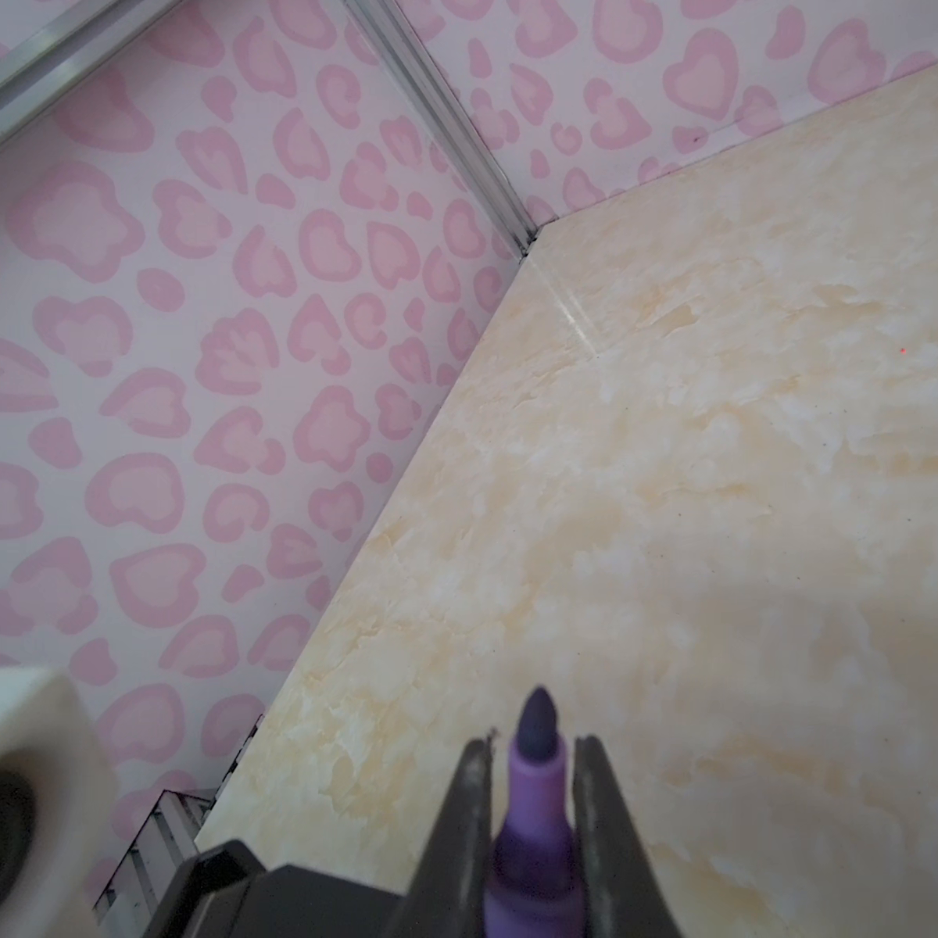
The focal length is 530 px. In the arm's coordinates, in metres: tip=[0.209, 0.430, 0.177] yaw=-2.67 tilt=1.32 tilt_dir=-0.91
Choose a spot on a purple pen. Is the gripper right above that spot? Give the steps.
Purple pen: at (535, 890)
Where the gripper would land: (800, 903)
Offset right in the picture: about 0.007 m, ignoring height (the point only appears left of the landing spot because of the viewpoint)
Offset up in the picture: about -0.018 m, ignoring height (the point only appears above the landing spot because of the viewpoint)
Picture right, in the arm's axes = (cos(yaw), sin(yaw)) = (cos(-2.67), sin(-2.67)) = (-0.891, -0.454)
Picture up, in the arm's axes = (-sin(yaw), cos(yaw)) = (0.454, -0.891)
Move = offset right * picture right + offset up * picture up = 0.007 * (-0.891, -0.454) + (-0.018) * (0.454, -0.891) = (-0.014, 0.013) m
Goal = tip + move = (0.209, 0.430) + (-0.014, 0.013) = (0.195, 0.443) m
Length of the move = sqrt((-0.014)^2 + 0.013^2) = 0.019 m
Lined up (within 0.02 m)? 0.019 < 0.02, so yes
